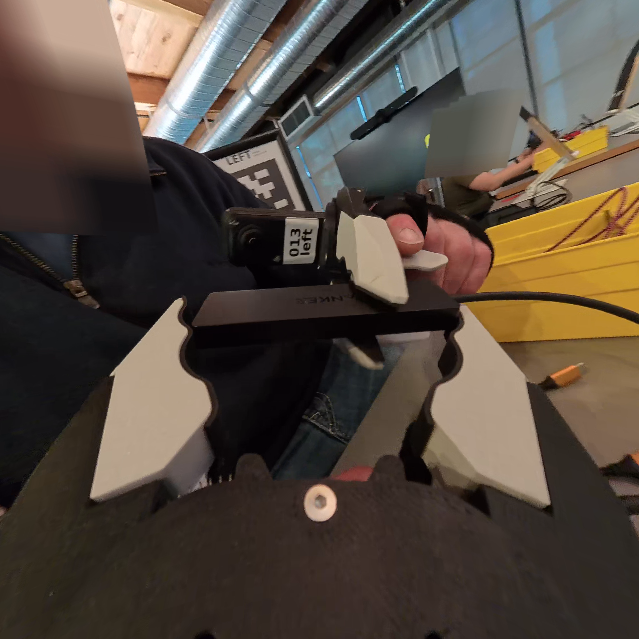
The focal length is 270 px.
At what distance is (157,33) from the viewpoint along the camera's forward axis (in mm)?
2720

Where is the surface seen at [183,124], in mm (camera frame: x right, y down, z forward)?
(-1658, -2382, 3277)

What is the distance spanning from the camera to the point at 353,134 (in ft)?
11.245

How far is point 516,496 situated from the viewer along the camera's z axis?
0.055m

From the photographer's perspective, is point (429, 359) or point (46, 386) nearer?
point (46, 386)

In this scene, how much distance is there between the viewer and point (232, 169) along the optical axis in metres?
0.757

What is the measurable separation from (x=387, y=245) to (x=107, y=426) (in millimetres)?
113

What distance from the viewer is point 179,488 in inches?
2.43

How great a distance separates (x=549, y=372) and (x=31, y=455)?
44.1 cm

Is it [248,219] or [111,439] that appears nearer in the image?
[111,439]

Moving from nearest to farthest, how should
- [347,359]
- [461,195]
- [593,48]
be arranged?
[347,359], [461,195], [593,48]

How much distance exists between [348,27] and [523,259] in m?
4.963

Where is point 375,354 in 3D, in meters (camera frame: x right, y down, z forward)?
(0.025, 0.016, 0.120)

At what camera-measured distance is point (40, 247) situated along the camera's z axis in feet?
0.816

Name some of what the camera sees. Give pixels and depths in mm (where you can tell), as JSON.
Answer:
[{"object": "orange USB plug", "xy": [563, 375], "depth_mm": 230}, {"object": "yellow bin", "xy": [553, 276], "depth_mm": 256}, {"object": "hub", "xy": [276, 318], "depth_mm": 107}, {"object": "grey table", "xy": [566, 413]}]

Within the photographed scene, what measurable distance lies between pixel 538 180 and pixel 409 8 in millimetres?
3729

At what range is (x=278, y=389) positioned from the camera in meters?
0.320

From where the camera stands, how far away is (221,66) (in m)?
2.721
